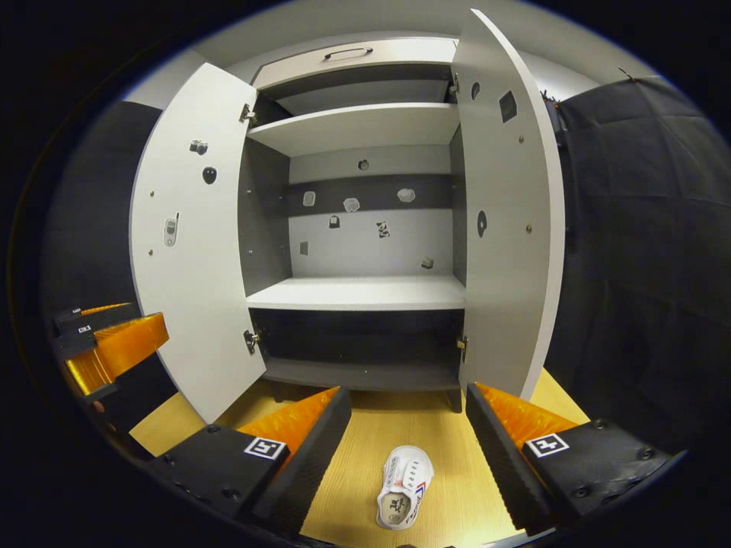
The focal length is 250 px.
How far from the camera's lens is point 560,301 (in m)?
0.789

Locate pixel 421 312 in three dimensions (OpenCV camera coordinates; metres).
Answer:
(0.175, 0.138, 0.741)

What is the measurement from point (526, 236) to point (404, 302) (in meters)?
0.278

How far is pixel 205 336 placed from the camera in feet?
1.168

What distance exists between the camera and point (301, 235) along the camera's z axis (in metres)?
0.734

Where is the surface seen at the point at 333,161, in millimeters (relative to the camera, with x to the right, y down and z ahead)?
(-109, -386, 667)

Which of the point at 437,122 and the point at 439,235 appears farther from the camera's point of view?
the point at 439,235

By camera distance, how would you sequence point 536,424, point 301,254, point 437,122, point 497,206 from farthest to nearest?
1. point 301,254
2. point 437,122
3. point 497,206
4. point 536,424

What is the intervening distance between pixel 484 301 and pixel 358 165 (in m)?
0.576

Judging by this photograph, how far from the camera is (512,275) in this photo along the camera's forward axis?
0.211m

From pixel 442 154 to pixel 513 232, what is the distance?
0.537 meters

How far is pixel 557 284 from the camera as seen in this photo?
142 mm

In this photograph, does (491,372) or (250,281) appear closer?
(491,372)

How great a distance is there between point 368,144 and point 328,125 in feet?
0.596

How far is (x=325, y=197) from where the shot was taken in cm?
69.6

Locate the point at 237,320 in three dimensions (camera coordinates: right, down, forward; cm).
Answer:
(-27.4, 10.6, 45.6)

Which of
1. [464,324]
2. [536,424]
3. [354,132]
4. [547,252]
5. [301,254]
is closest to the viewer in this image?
[536,424]

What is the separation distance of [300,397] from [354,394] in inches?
6.09

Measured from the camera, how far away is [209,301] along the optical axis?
377mm

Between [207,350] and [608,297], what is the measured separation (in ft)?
3.857

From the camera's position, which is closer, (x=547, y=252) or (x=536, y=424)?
(x=536, y=424)

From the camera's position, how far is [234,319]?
1.466 feet

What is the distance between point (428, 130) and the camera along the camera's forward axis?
0.504 metres
